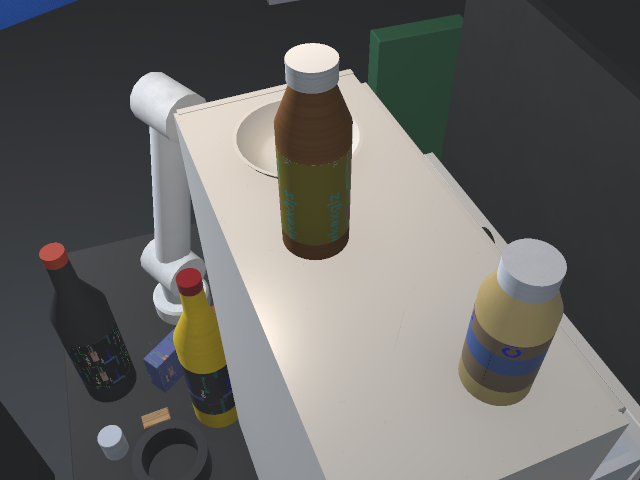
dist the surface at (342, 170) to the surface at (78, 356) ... 0.64 m.
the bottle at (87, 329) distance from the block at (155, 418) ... 0.18 m.
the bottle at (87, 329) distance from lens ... 0.86 m.
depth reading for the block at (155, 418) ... 0.95 m.
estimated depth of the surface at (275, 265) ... 0.44 m.
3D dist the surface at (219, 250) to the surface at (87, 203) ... 2.10 m.
